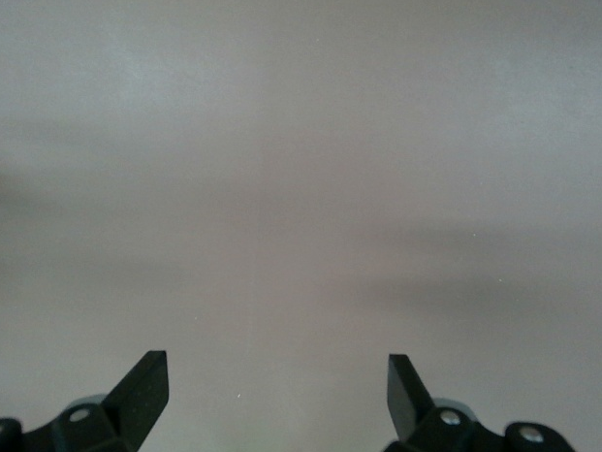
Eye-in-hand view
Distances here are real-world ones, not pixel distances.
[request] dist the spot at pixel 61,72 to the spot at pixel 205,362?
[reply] about 17.7 inches
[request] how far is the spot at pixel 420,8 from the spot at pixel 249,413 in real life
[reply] about 24.6 inches
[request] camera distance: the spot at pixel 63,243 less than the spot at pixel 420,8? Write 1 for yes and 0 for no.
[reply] 0
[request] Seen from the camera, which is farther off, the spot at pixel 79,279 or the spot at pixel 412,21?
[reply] the spot at pixel 79,279
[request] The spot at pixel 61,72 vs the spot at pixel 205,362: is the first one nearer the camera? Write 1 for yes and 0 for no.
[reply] 1
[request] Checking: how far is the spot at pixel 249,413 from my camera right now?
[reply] about 23.3 inches
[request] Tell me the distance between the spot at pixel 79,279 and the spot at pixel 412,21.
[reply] about 22.7 inches
